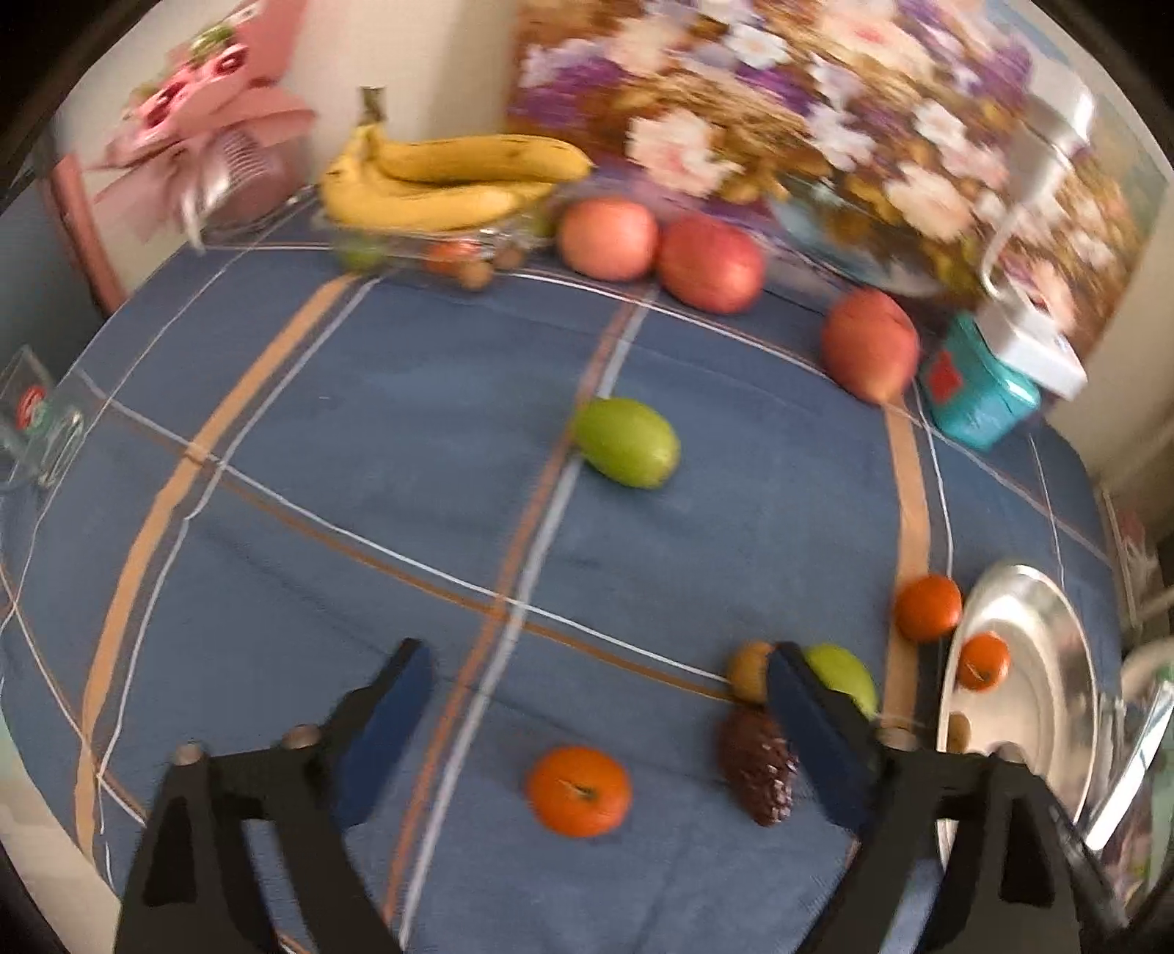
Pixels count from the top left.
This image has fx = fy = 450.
Q1. If a radar at the camera scanned the scene, which of the tangerine at (577, 789) or the green fruit at (621, 435) would give the longer echo delay?
A1. The green fruit.

Q2. If y coordinates were measured upward from the bottom edge of the photo, which of the green fruit at (621, 435) or the small round tan fruit at (748, 664) would have the larger y?
A2. The green fruit.

Q3. In a depth image where larger numbers mean farther from the camera, which would have the larger value, the green fruit at (621, 435) or the tangerine at (577, 789)?
A3. The green fruit.

